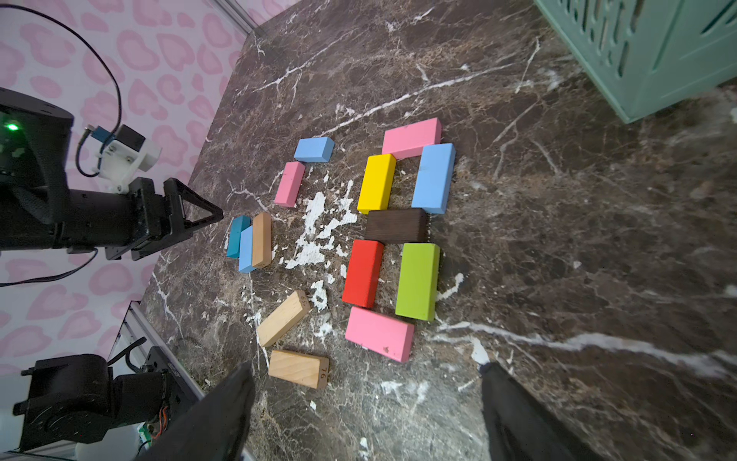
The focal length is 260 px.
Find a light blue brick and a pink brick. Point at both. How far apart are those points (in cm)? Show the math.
Light blue brick: at (438, 156), depth ≈ 24.4 cm
Pink brick: at (377, 332), depth ≈ 22.9 cm
Offset in the image plane ≈ 16.0 cm
Depth offset = 24.4 - 22.9 = 1.5 cm
Distance = √(offset in the image plane² + depth offset²) = √(16.0² + 1.5²) = 16.1 cm
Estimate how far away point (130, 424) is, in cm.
36.6
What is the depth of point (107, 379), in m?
0.348
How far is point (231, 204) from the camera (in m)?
0.476
